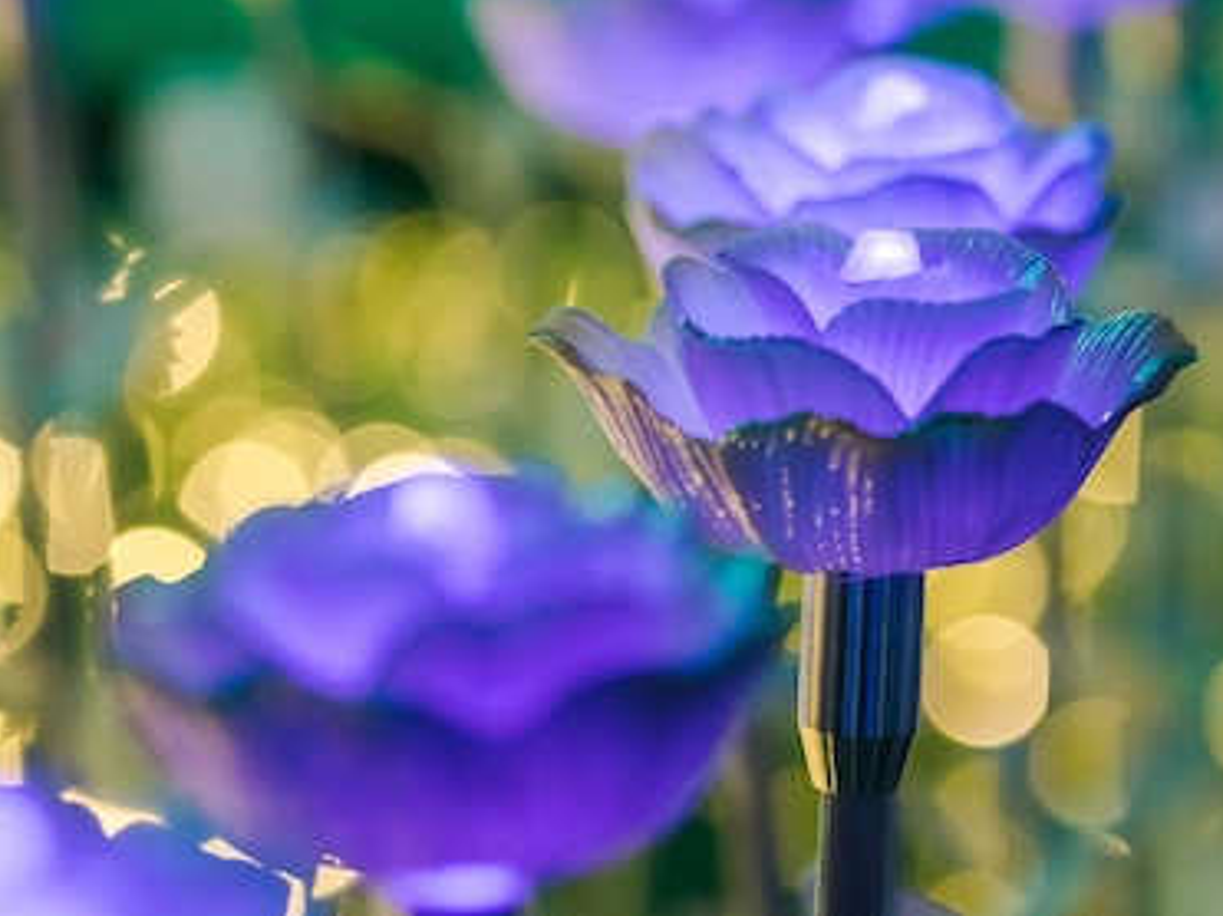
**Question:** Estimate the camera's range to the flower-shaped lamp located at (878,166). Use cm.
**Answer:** 75.6 centimeters

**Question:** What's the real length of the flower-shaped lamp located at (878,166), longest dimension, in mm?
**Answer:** 93 millimeters

